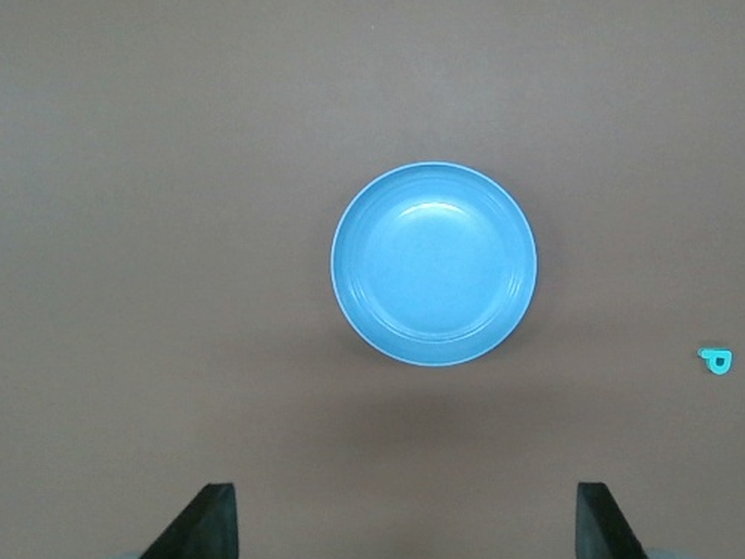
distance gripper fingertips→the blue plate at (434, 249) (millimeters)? ~413 millimetres
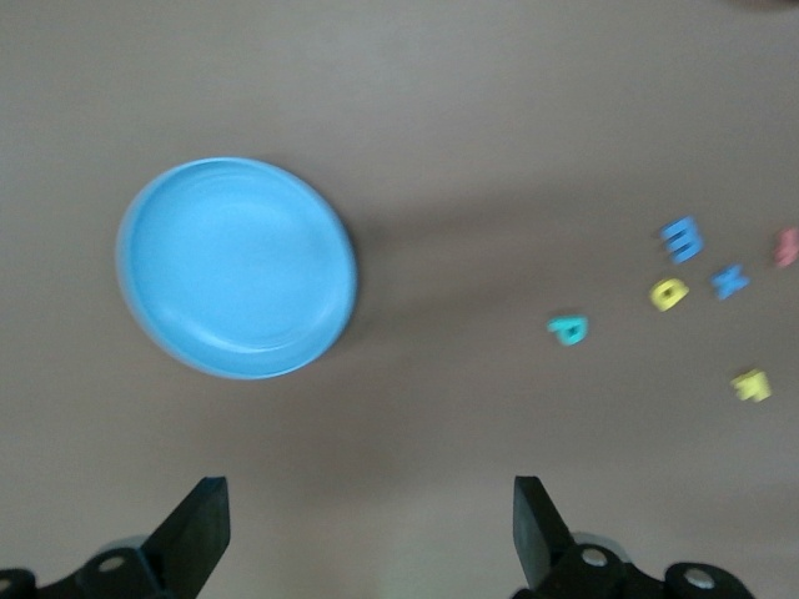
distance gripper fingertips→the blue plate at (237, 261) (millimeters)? ~313 millimetres
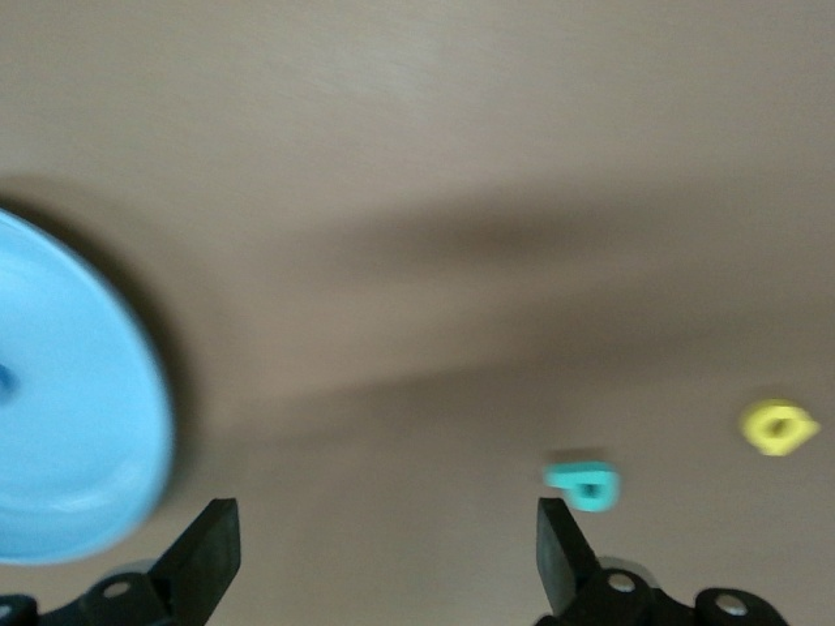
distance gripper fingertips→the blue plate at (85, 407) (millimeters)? ~186 millimetres
